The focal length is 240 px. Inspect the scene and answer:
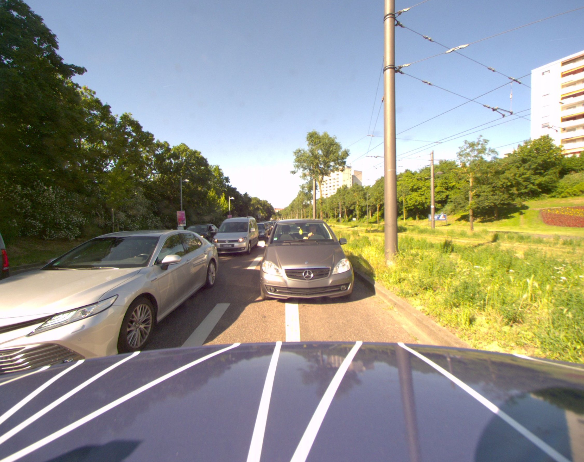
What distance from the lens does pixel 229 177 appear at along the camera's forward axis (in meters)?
57.3

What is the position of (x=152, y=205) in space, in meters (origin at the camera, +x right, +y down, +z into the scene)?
(-16.23, -2.96, 26.53)

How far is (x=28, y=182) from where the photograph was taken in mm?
14060

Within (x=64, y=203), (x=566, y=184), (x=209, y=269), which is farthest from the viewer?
(x=566, y=184)

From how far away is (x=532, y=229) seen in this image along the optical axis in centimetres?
2958

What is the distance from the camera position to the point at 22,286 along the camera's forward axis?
2.89 m

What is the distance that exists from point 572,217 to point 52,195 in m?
52.1

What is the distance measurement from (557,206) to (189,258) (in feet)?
161

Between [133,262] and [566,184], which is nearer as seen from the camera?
[133,262]

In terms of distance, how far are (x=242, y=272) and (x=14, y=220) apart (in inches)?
557

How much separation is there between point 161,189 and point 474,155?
33.4 m

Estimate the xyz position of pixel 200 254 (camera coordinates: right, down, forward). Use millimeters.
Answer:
(-2091, 526, 5259)

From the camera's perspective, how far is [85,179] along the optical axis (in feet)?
68.0

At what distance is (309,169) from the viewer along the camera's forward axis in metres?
20.8

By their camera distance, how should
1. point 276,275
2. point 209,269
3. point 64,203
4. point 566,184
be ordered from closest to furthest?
point 276,275 < point 209,269 < point 64,203 < point 566,184

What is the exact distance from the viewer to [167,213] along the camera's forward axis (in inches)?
1095

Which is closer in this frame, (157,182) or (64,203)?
(64,203)

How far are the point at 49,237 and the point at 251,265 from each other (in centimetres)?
1388

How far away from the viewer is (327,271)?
14.1ft

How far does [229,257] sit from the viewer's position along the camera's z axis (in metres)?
11.0

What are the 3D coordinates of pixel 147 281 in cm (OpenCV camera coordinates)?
(-202, 70, 321)

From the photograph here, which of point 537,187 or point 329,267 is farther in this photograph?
point 537,187

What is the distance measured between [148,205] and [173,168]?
4982mm
